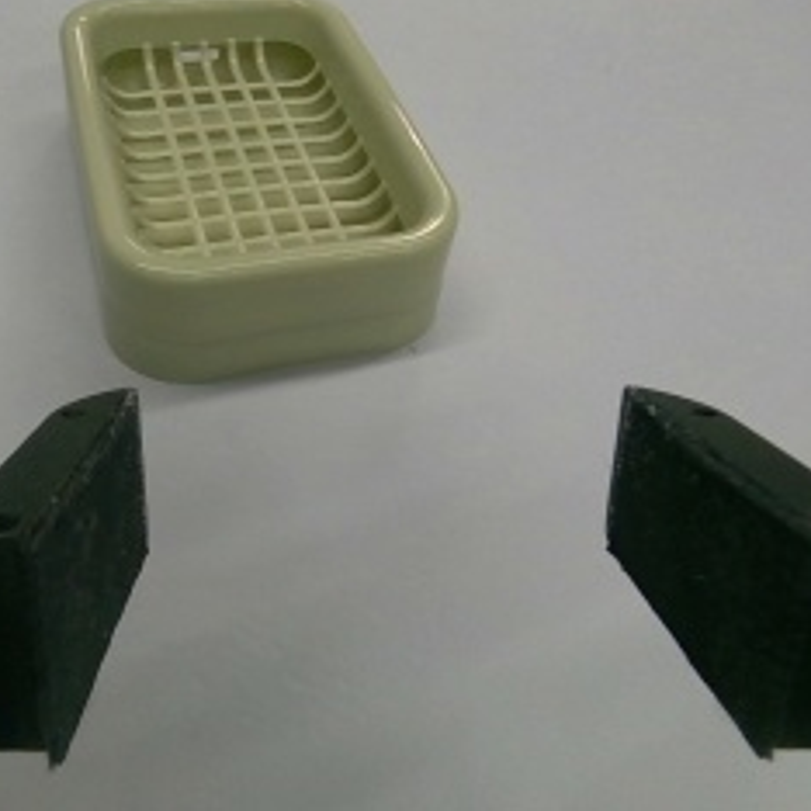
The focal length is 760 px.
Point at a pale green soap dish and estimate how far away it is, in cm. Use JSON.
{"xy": [272, 213], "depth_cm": 19.5}
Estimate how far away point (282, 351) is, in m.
0.181
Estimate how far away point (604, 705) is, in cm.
14.4
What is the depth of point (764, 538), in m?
0.073
